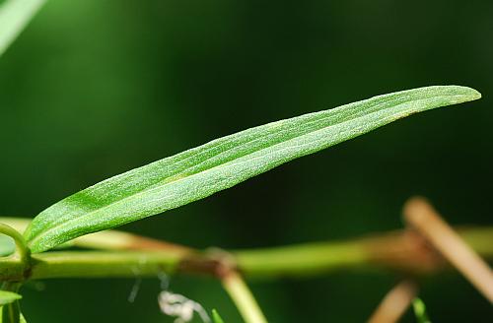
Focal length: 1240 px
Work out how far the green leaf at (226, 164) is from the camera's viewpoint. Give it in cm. 10 cm
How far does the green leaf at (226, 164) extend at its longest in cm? 4 cm
